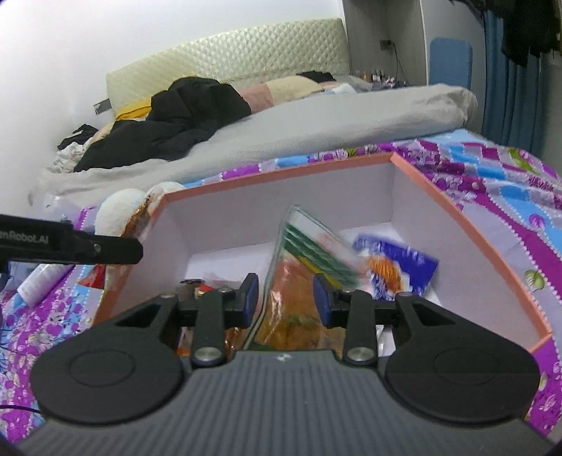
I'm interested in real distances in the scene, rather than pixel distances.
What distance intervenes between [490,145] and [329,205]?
56.5 cm

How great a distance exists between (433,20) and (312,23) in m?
0.862

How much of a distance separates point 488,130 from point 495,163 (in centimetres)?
186.8

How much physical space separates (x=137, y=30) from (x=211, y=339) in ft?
6.988

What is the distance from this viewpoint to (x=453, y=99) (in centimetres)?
69.5

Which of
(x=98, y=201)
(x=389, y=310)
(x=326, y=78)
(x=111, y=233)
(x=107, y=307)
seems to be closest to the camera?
(x=389, y=310)

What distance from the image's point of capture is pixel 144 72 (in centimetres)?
142.3

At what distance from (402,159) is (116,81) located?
78.84 inches

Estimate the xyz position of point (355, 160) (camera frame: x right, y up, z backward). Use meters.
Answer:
(0.093, 0.075, -0.333)

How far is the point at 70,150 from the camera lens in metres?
1.280

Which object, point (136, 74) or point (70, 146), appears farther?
point (136, 74)

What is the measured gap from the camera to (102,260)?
120mm

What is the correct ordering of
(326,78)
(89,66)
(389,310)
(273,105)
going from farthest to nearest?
(89,66) → (326,78) → (273,105) → (389,310)

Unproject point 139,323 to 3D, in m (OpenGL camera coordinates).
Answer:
(-0.048, -0.035, -0.072)

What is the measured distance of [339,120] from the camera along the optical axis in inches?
25.12

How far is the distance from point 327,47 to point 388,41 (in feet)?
1.717

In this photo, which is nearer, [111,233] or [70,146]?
[111,233]

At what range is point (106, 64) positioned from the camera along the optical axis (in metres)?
1.357

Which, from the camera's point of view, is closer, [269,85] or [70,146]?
[269,85]

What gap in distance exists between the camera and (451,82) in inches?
47.53

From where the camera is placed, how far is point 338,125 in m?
0.606

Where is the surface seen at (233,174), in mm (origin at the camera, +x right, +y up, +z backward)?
(-103, 85, -504)

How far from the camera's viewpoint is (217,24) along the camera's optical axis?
1.413 meters
